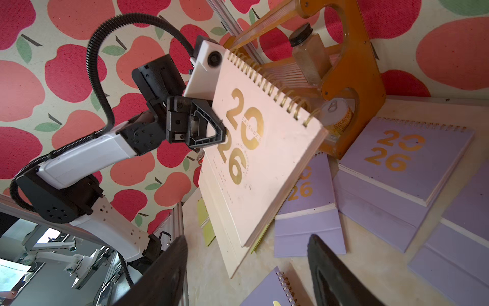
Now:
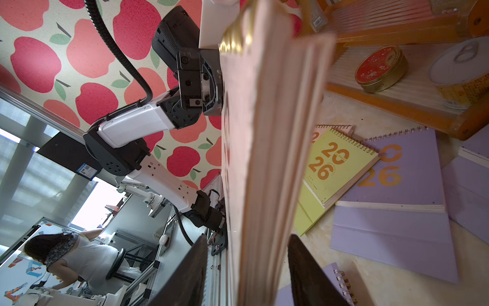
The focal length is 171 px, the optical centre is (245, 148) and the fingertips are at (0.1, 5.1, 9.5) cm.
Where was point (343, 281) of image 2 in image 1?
[283, 279]
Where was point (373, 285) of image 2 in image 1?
[304, 276]
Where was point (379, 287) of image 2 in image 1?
[308, 276]
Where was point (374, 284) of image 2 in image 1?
[304, 275]
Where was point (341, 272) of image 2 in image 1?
[281, 272]
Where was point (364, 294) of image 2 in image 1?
[299, 285]
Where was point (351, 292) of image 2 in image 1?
[289, 286]
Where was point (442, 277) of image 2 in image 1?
[338, 252]
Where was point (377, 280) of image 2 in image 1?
[306, 271]
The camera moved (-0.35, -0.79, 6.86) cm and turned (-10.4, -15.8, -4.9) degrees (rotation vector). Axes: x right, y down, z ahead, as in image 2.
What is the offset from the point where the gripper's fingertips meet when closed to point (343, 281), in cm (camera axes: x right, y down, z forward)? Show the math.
In image 1: (283, 279)
Lens distortion: small
With the camera's turn undone = (283, 279) rotated by (10.4, 15.8, 4.9) degrees = (319, 249)
Parallax in y = 249 - 281 = -32 px
Pixels from centre = 249 - 148 = 101 px
Depth = (focal length * move down - pixels from centre * move ahead) / parallax = (171 * (-0.79) - 101 * 6.86) / (-32) = (-135.09 - 692.86) / (-32) = -827.95 / (-32) = 25.9 cm
Right of the camera ~ 14.9 cm
Down from the camera ~ 18.8 cm
From the fingertips = (right, down, depth) - fingertips = (14.9, 18.8, 25.9) - (0.1, 5.1, 9.5) = (14.8, 13.7, 16.4) cm
Would the fingertips close on that exact spot? no
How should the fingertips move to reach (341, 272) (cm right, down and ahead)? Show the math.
In image 1: (281, 272)
Lens distortion: small
With the camera's turn undone = (281, 272) rotated by (10.4, 15.8, 4.9) degrees = (318, 242)
Parallax in y = 242 - 272 = -30 px
Pixels from centre = 242 - 148 = 94 px
Depth = (focal length * move down - pixels from centre * move ahead) / parallax = (171 * (-0.79) - 94 * 6.86) / (-30) = (-135.09 - 644.84) / (-30) = -779.93 / (-30) = 26.0 cm
Right of the camera ~ 14.5 cm
Down from the camera ~ 17.6 cm
From the fingertips = (right, down, depth) - fingertips = (14.5, 17.6, 26.0) - (0.1, 5.1, 9.5) = (14.4, 12.5, 16.5) cm
Would the fingertips close on that exact spot? no
